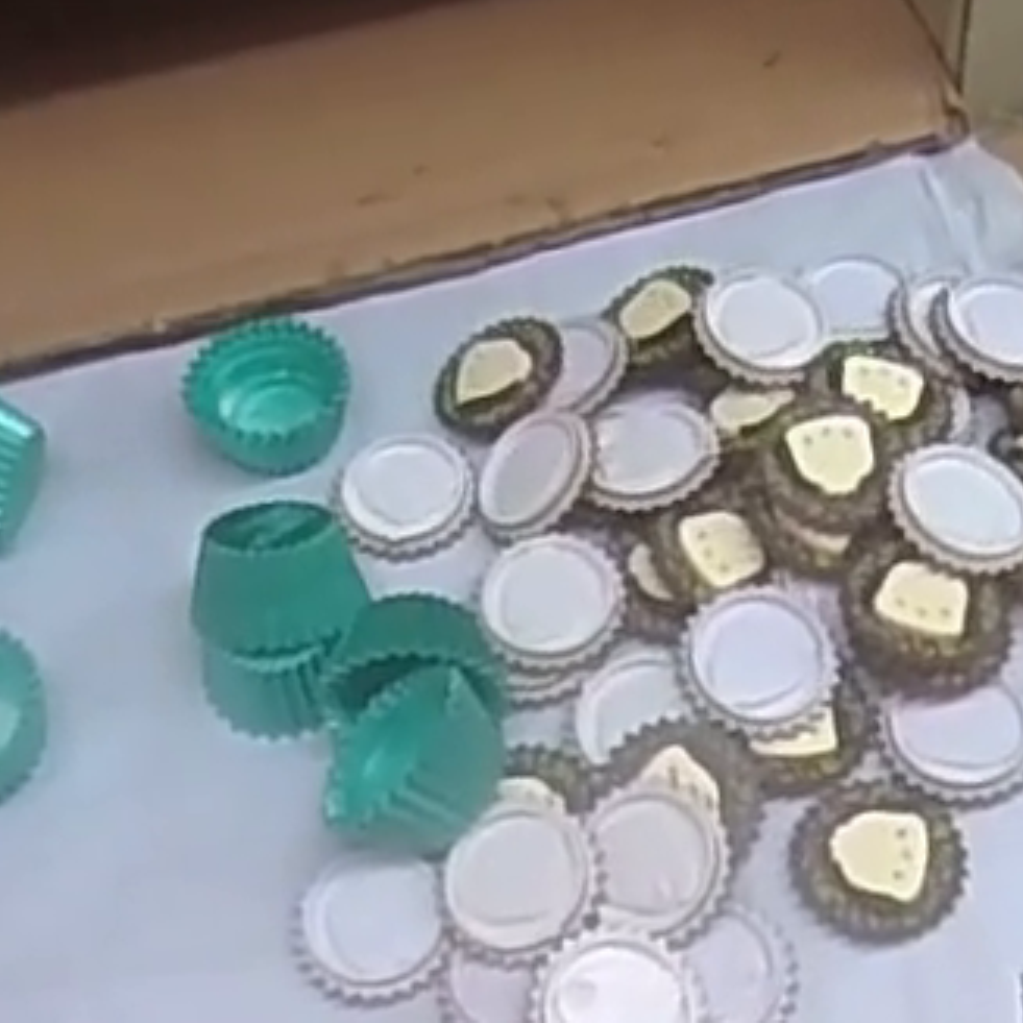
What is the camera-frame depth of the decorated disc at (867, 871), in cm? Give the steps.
Edge pixels: (789, 861), (966, 861)
True size across the view: about 3.0 cm
Size in pixels = 966 - 789 = 177 px
Focal length: about 1960 px
Depth = focal length * true size / size in pixels = 1960 * 3.0 / 177 = 33.2 cm
